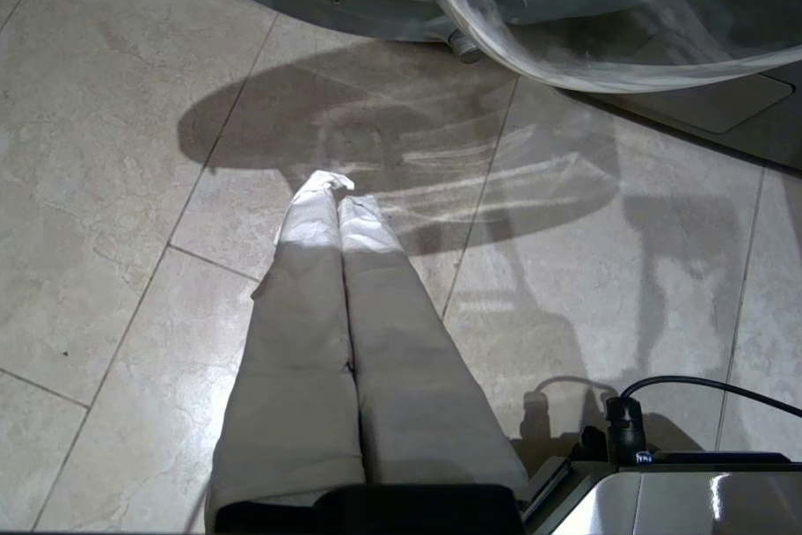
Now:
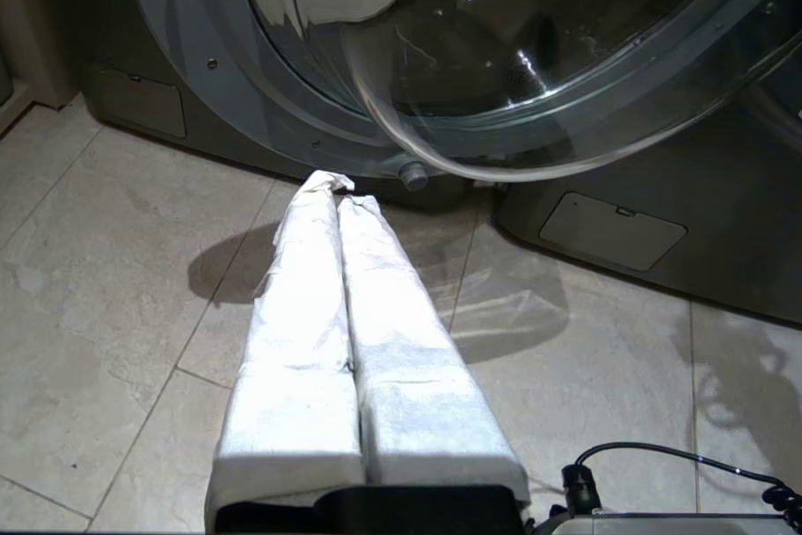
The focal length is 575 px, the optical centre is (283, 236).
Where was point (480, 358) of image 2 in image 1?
[512, 235]
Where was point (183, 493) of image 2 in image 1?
[183, 381]
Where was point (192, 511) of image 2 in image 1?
[193, 400]
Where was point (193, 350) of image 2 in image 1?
[188, 225]
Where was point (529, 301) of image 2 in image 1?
[575, 166]
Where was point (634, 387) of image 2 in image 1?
[680, 267]
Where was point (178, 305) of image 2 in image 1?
[167, 171]
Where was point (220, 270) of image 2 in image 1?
[215, 127]
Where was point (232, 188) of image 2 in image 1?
[227, 21]
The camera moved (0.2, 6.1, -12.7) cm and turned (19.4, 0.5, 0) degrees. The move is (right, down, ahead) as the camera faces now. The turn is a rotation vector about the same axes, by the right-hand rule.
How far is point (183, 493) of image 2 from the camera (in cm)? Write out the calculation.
Match in image 1: (183, 381)
Lens distortion: small
With the camera's turn undone = (183, 381) rotated by (-19.4, -0.5, 0) degrees = (161, 618)
Shift in y = 618 - 493 = 125 px
Pixels from centre = 618 - 236 = 382 px
Depth = (focal length · move down - pixels from centre · move ahead) / shift = (575 · 6.1 - 382 · (-12.7)) / 125 = (3507.5 - (-4851.4)) / 125 = 8358.9 / 125 = 66.9 cm
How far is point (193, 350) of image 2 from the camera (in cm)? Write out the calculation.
Match in image 1: (188, 225)
Lens distortion: small
With the camera's turn undone = (188, 225) rotated by (-19.4, -0.5, 0) degrees = (178, 426)
Shift in y = 426 - 350 = 76 px
Pixels from centre = 426 - 236 = 190 px
Depth = (focal length · move down - pixels from centre · move ahead) / shift = (575 · 6.1 - 190 · (-12.7)) / 76 = (3507.5 - (-2413)) / 76 = 5920.5 / 76 = 77.9 cm
